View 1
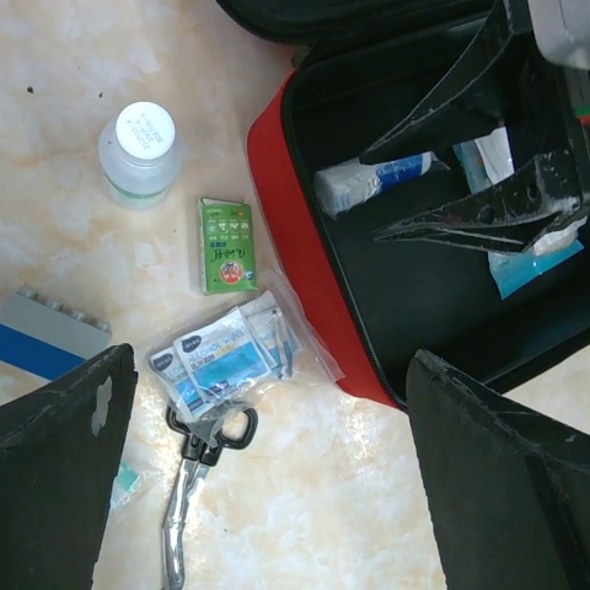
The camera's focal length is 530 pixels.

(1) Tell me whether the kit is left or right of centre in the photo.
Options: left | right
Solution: right
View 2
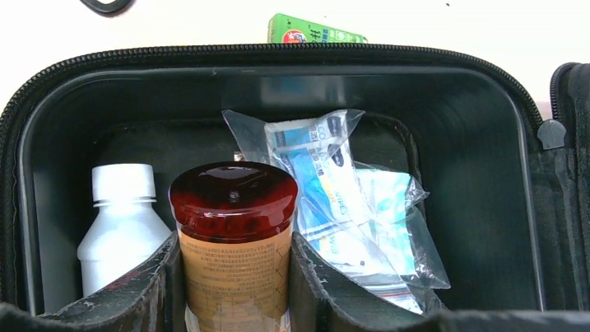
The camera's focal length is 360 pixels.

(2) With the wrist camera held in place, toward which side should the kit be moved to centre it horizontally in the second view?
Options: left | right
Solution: right
